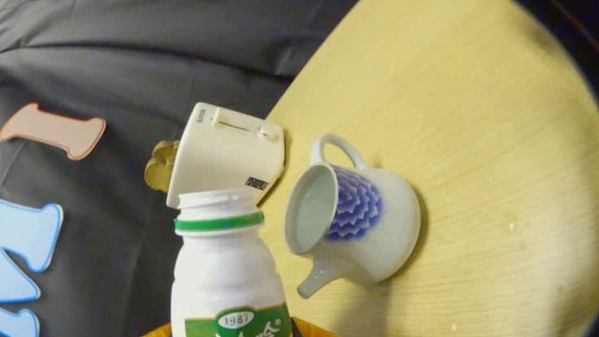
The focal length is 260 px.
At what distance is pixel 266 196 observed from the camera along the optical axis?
0.41 m

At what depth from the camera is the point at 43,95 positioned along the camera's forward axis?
0.45m

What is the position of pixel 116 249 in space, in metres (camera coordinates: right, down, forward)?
(-0.330, 0.161, 0.363)

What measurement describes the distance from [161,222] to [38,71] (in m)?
0.73

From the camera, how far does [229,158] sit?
0.36 m

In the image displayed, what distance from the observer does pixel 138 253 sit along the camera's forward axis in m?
0.38

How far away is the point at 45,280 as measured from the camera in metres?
0.25

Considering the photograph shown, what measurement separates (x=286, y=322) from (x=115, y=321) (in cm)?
42.0

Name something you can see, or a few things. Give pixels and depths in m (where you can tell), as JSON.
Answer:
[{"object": "open white-and-blue teapot", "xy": [355, 216]}, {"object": "wooden table", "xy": [463, 78]}, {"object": "uncapped water bottle", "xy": [232, 305]}, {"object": "white toaster", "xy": [228, 152], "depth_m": 0.358}]

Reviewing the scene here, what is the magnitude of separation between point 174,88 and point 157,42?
0.525 feet

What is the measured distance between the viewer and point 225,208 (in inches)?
3.59

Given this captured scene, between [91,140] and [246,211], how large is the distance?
58.4 centimetres

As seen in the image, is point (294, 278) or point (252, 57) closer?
point (294, 278)

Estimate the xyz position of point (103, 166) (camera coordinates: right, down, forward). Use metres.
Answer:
(-0.409, -0.024, 0.439)

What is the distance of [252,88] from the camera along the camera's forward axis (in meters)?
0.70

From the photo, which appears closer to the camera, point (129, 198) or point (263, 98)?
point (129, 198)

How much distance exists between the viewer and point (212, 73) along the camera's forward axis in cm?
65.9
